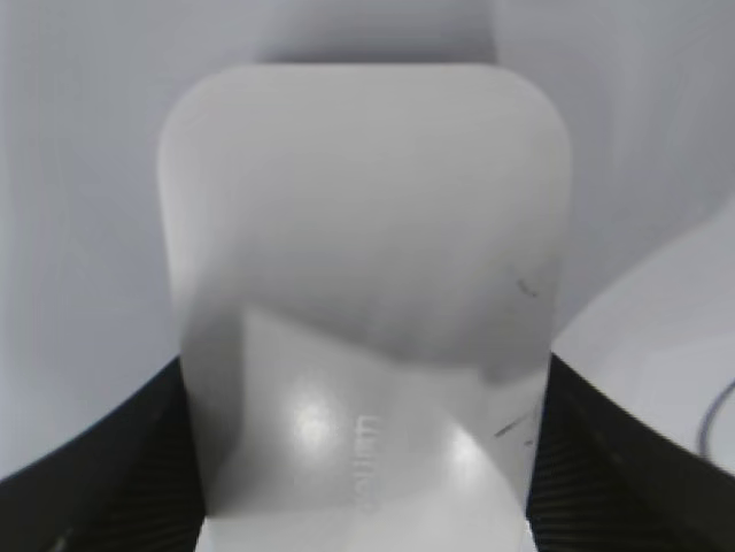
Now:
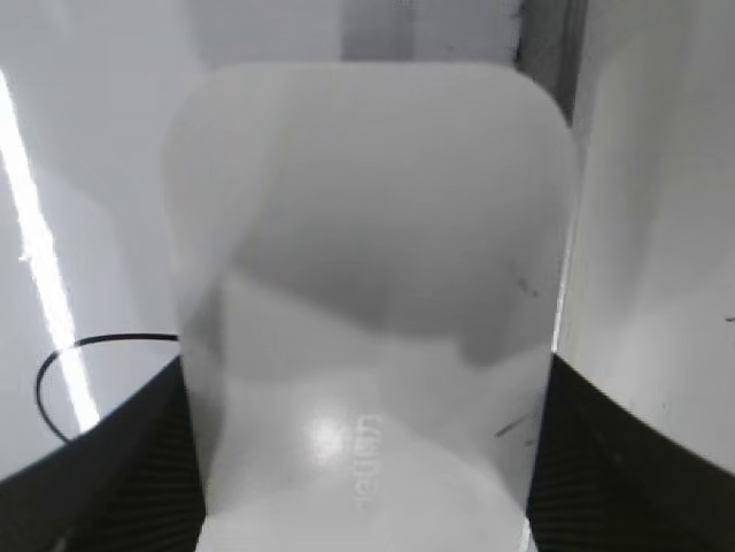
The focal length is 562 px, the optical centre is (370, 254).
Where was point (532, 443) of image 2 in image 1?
moved
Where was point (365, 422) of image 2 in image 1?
moved
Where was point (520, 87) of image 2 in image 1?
moved
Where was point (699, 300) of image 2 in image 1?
out of view
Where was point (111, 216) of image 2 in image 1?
out of view
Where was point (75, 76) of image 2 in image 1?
out of view
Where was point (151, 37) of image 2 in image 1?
out of view
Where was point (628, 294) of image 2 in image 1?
out of view
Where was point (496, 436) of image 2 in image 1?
moved
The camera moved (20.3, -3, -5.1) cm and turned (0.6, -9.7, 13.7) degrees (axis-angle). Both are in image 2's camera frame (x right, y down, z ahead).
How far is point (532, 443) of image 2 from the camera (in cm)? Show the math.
In image 1: it moved, so can't triangulate
Depth: about 10.0 cm
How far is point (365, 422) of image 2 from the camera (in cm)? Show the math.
In image 1: it moved, so can't triangulate
Depth: about 9.5 cm
